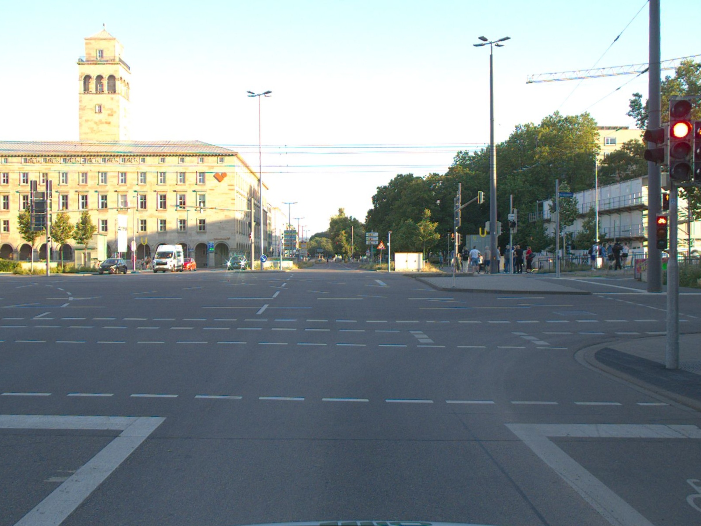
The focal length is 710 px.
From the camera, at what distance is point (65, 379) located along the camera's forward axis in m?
8.64

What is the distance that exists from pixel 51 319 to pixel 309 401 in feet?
34.8

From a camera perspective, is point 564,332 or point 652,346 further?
point 564,332

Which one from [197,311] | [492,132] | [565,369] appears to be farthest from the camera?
[492,132]

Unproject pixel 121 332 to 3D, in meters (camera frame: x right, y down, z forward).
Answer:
(-4.49, 1.29, 13.77)

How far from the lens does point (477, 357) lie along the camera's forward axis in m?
11.0

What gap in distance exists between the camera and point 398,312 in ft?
59.2

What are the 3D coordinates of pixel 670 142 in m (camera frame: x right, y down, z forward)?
(4.56, -1.63, 10.14)

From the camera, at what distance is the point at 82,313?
17.5m

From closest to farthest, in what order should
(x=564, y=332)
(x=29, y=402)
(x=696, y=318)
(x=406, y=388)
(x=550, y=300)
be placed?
(x=29, y=402)
(x=406, y=388)
(x=564, y=332)
(x=696, y=318)
(x=550, y=300)

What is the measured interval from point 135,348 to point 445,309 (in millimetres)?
9769

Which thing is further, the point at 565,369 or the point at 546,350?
the point at 546,350

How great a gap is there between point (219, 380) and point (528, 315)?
10.5 meters

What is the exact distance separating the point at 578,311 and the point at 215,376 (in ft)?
39.6

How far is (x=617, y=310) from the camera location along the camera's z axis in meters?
18.6

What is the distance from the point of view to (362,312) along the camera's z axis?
1835 centimetres

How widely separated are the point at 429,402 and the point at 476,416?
0.73 meters

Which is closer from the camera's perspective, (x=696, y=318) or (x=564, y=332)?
(x=564, y=332)

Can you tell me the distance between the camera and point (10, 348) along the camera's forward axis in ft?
37.1

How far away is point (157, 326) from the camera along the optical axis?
48.6 ft

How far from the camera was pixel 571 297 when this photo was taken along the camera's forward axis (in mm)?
22437

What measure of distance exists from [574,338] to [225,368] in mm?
7263

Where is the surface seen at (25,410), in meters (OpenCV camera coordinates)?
(-3.18, 1.37, 6.87)
